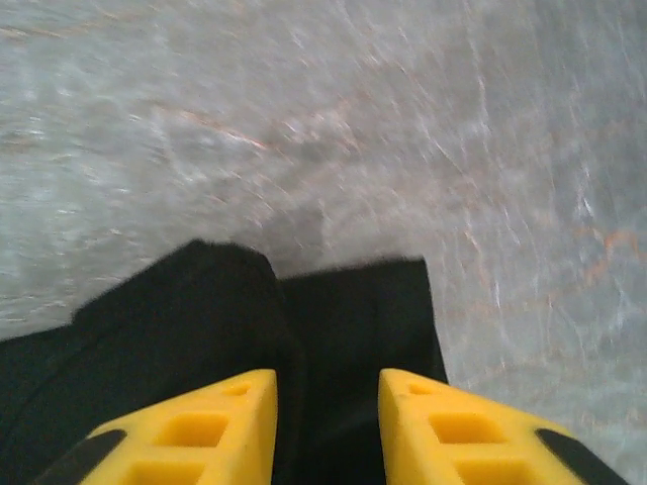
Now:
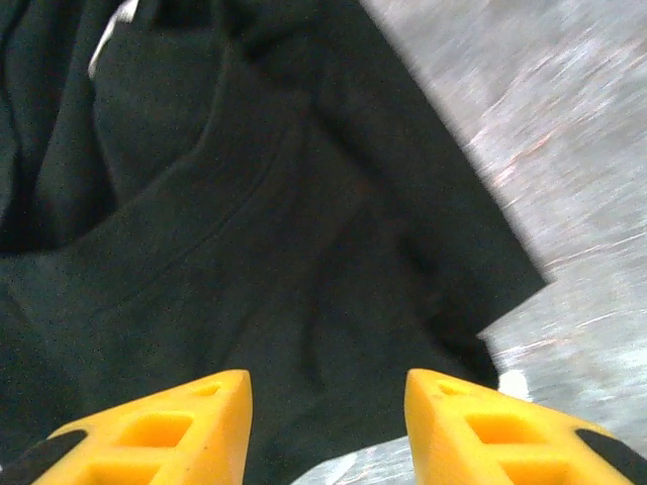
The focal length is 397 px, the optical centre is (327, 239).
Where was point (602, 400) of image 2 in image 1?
out of view
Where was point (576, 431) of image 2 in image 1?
on the gripper
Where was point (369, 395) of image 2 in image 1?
out of view
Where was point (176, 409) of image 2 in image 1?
on the gripper
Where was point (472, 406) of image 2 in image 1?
on the gripper
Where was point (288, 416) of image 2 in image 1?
out of view
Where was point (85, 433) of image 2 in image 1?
on the gripper
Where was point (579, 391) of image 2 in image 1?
out of view
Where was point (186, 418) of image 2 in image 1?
on the gripper
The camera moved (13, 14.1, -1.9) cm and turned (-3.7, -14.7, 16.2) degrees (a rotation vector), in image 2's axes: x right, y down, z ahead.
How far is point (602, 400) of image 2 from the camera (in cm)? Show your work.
Match in image 1: out of view, so can't triangulate
Depth by eye ≈ 17.0 cm
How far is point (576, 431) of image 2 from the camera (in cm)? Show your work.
Match in image 1: it moves with the camera, so can't triangulate
Depth by eye ≈ 6.3 cm
